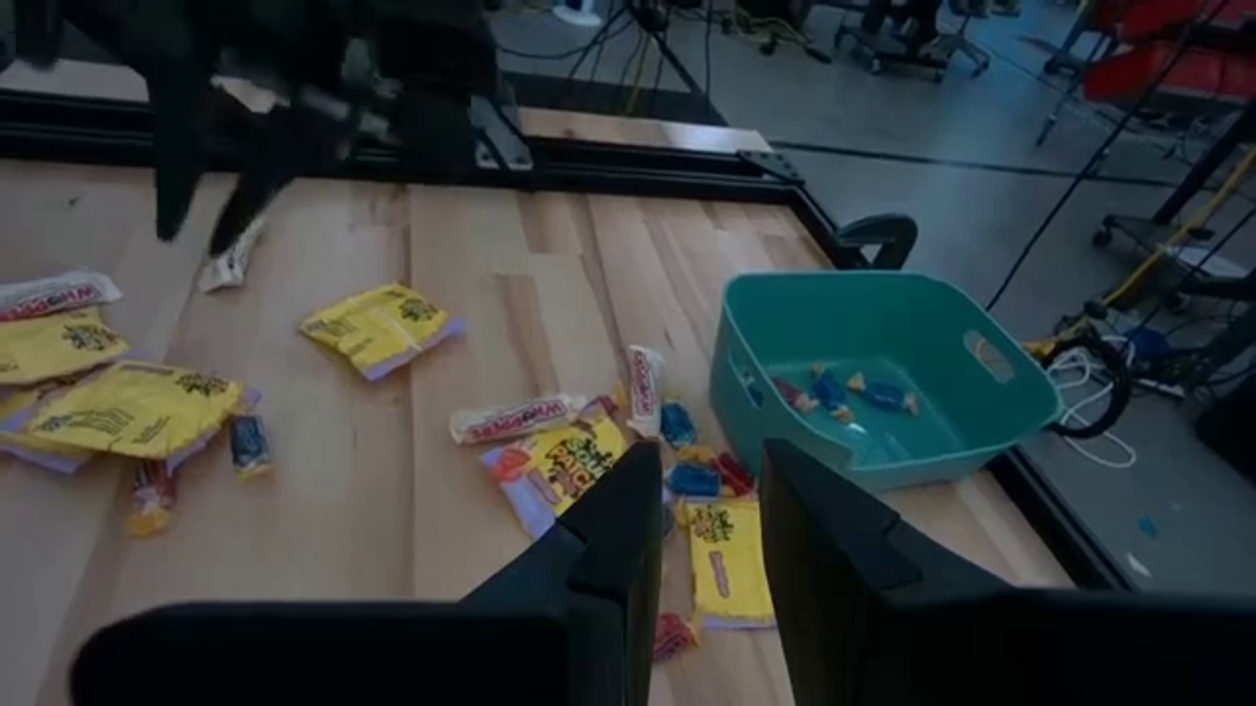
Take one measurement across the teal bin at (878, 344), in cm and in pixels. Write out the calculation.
Physical span ≈ 22.0 cm
Opposite edges: (711, 382), (1052, 382)
Span in the image = 1052 - 711 = 341 px
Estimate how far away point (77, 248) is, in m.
0.419
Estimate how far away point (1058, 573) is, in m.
0.397
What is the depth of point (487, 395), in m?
0.403
